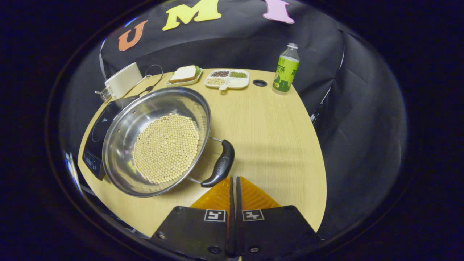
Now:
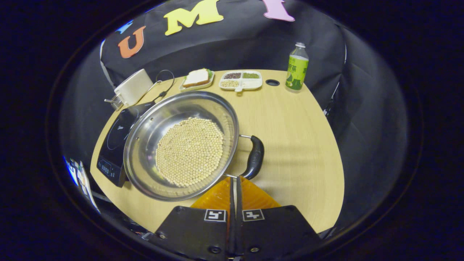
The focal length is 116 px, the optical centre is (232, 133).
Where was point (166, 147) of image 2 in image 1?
[145, 141]
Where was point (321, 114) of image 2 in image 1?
[307, 118]
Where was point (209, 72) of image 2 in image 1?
[197, 69]
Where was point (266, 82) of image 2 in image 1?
[254, 82]
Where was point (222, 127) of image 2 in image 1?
[199, 126]
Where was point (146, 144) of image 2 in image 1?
[124, 139]
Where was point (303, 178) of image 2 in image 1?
[282, 182]
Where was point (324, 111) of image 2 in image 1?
[312, 116]
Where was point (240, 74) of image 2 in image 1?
[228, 72]
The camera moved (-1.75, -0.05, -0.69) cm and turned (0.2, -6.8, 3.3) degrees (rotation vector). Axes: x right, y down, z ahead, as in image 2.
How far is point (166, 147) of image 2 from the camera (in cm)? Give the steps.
Same point in image 1: (145, 141)
Lens distortion: too large to triangulate
Estimated depth ≈ 26.9 cm
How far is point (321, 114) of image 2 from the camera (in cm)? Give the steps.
Same point in image 1: (307, 118)
Lens distortion: too large to triangulate
Estimated depth ≈ 27.8 cm
